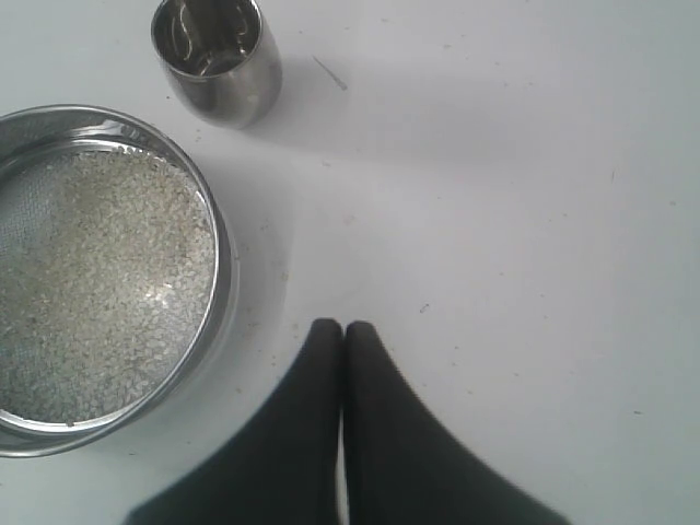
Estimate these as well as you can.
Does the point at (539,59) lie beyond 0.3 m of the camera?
Yes.
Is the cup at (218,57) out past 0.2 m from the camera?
Yes.
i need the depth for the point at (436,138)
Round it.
0.41 m.
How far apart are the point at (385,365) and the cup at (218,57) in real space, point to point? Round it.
0.37 m.
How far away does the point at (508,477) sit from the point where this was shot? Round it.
0.34 m.
